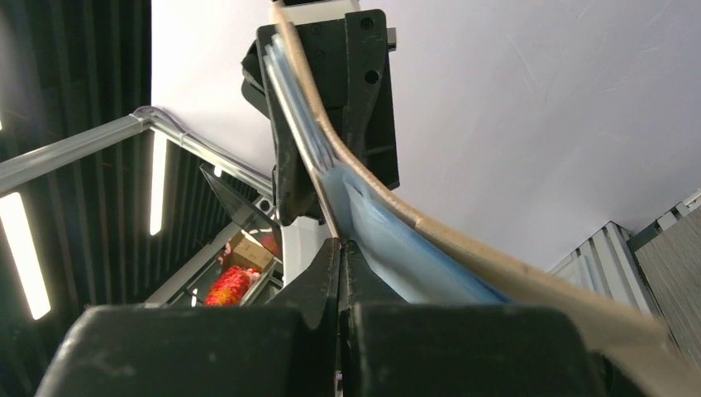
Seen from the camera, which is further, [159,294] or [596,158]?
[159,294]

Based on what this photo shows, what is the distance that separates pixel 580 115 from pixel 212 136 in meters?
0.70

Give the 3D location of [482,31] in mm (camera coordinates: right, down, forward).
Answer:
(198, -249, 515)

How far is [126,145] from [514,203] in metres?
2.67

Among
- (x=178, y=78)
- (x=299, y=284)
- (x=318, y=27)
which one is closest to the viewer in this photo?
(x=299, y=284)

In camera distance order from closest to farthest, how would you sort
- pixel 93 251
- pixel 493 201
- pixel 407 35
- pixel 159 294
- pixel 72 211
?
1. pixel 407 35
2. pixel 493 201
3. pixel 72 211
4. pixel 93 251
5. pixel 159 294

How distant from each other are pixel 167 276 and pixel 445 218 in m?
4.16

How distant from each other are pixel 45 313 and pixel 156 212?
1.09m

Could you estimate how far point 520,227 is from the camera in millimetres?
664

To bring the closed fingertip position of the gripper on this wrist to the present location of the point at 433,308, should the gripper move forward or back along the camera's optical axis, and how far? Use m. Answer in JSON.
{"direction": "back", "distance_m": 0.115}

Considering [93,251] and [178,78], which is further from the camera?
[93,251]

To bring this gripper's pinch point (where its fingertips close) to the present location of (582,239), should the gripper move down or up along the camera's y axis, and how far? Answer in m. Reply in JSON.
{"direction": "down", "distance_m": 0.047}

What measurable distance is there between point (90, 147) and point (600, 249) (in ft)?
3.09

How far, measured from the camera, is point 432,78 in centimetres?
57.4

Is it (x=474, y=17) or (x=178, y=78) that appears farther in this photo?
(x=178, y=78)

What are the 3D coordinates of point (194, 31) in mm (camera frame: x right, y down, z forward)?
(-286, -325, 670)

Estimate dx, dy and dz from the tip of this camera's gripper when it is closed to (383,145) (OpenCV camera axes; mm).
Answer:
(26, -52, 64)

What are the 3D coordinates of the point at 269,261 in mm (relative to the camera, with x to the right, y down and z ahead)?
(-919, 708, 4314)

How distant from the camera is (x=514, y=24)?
498mm

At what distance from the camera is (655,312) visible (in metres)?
0.44

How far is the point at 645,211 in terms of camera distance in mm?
570

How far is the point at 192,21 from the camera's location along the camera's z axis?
661 millimetres

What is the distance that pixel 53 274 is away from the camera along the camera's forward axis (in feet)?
8.18

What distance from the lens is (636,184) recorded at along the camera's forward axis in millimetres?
554

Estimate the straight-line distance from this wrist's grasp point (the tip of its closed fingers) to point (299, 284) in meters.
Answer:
0.06

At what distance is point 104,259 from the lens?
291.9 cm

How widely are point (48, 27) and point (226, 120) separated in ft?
5.18
